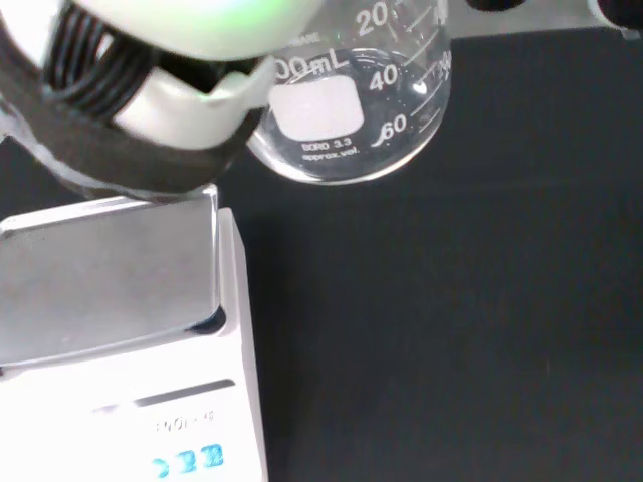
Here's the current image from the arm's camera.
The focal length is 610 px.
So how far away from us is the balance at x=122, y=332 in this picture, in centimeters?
Maybe 42.2 cm.
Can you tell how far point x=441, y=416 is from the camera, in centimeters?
Point x=441, y=416 sits about 40.3 cm away.
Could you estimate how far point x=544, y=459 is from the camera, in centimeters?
That's 37.3 cm.
